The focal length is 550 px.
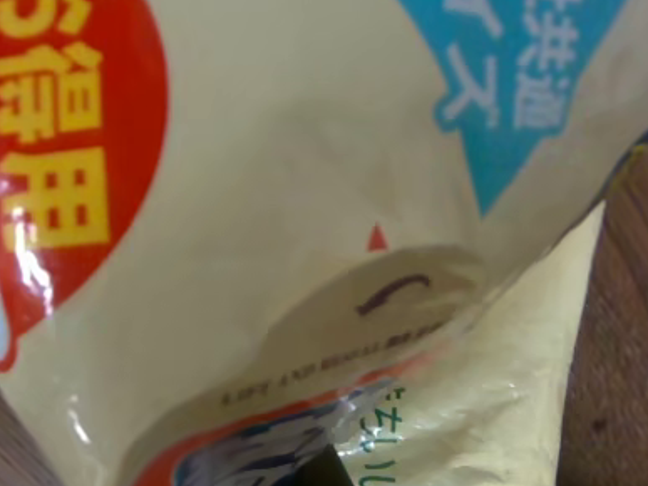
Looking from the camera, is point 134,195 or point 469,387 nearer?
point 134,195

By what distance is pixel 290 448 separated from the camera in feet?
0.224

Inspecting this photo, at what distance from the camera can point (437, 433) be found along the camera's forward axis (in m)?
0.117

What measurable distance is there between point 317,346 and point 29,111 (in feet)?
0.099

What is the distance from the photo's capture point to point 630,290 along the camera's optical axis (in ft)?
0.371

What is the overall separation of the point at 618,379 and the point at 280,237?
10.2 cm

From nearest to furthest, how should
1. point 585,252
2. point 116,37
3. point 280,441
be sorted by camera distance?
point 116,37
point 280,441
point 585,252

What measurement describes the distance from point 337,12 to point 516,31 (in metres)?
0.014

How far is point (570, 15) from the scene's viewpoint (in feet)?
0.149

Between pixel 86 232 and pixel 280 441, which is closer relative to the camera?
pixel 86 232

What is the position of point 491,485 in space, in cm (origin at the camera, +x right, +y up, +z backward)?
(3.5, -5.2, -11.9)

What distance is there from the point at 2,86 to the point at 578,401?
0.119m

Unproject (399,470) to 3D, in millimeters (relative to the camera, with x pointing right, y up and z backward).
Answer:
(16, -49, -119)

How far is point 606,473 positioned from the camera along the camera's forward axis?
12.2cm

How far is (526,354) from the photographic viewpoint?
0.114 m

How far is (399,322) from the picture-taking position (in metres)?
0.053

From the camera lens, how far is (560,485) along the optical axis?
121 mm

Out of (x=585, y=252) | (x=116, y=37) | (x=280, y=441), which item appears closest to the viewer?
(x=116, y=37)

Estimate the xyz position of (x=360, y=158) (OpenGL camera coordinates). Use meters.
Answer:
(0.003, 0.007, -0.044)

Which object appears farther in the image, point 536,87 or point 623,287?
point 623,287

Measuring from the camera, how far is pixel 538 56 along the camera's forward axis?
0.149ft

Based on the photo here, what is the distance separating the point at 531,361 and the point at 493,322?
0.012 meters
